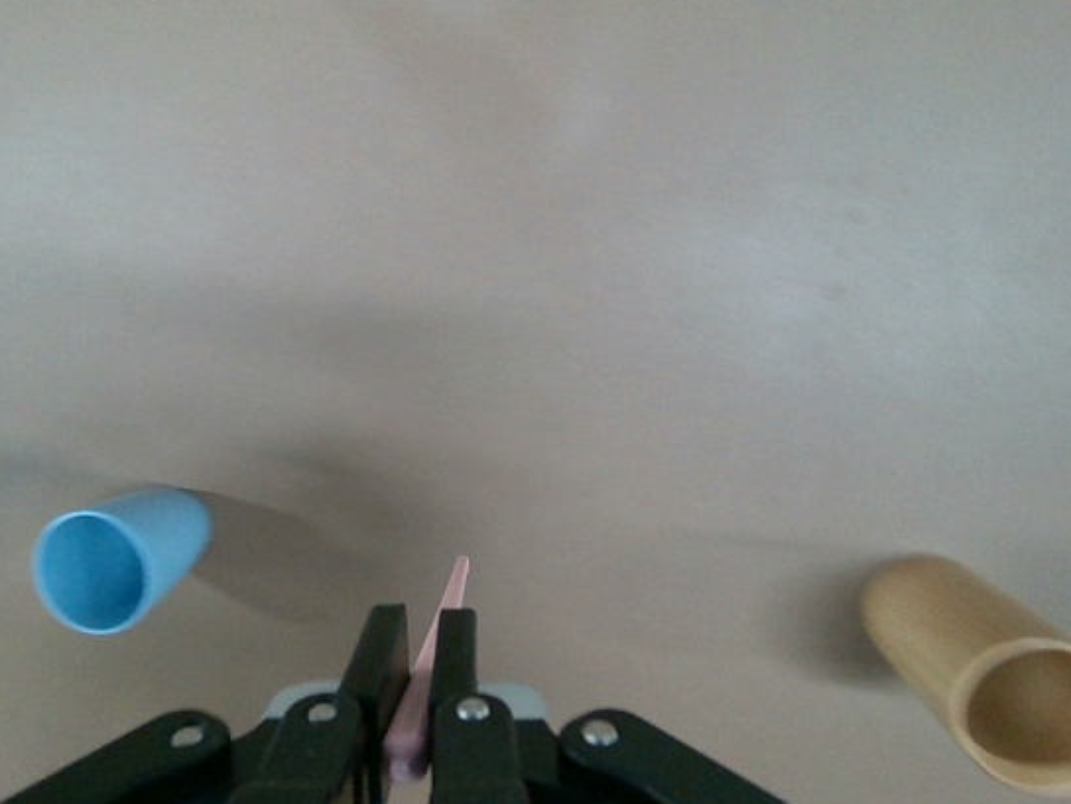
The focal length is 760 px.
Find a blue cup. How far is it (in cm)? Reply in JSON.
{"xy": [109, 560], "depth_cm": 51.4}
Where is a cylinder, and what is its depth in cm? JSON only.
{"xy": [1038, 718], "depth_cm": 41.9}
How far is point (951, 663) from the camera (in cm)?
40.5
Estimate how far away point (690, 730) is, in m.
0.528
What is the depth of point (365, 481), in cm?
54.3
